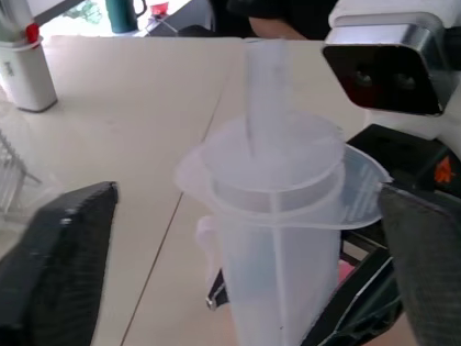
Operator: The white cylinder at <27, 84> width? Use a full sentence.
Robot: The real-world width of the white cylinder at <27, 84> is close to 0.061 metres.
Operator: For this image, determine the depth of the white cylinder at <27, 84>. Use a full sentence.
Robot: The distance from the camera to the white cylinder at <27, 84> is 0.577 metres.
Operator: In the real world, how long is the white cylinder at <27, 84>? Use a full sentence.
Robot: In the real world, the longest dimension of the white cylinder at <27, 84> is about 0.092 metres.
